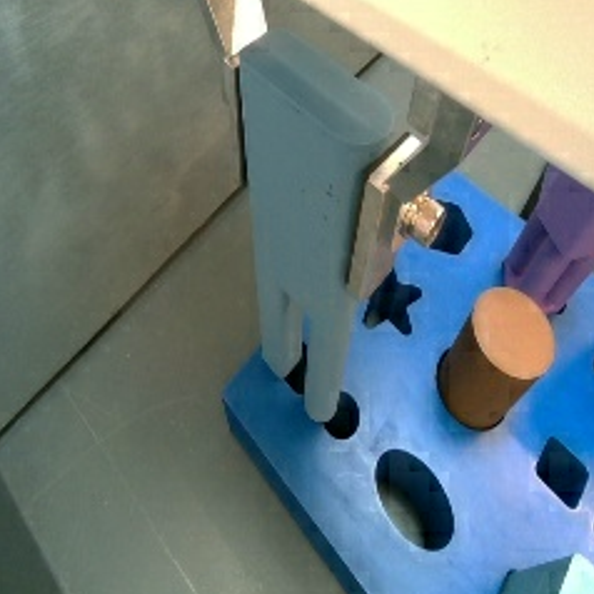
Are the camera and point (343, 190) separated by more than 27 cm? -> No.
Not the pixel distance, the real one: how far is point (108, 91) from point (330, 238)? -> 24.2 cm.
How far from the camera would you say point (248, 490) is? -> 25.8 cm.
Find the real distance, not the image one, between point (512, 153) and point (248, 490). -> 35.9 cm.
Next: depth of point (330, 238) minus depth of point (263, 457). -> -8.0 cm.
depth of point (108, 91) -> 29.6 cm.
